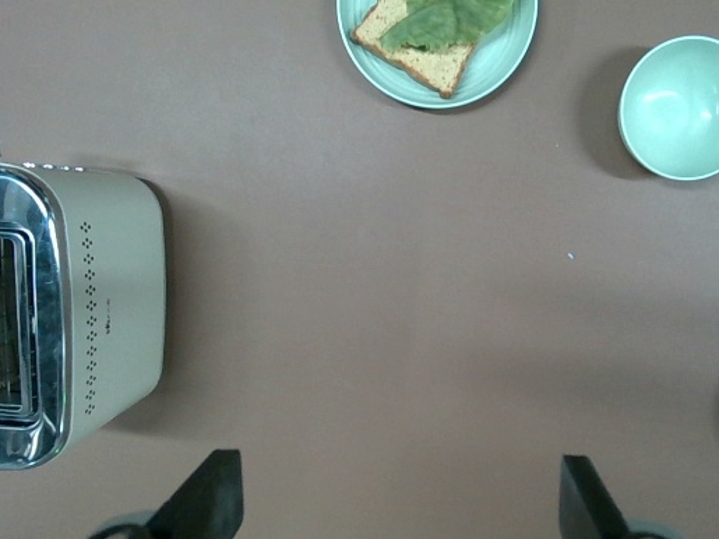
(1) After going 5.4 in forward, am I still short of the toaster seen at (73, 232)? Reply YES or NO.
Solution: YES.
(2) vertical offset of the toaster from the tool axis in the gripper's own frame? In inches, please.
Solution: 3.0 in up.
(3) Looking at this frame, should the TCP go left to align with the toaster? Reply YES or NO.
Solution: YES.
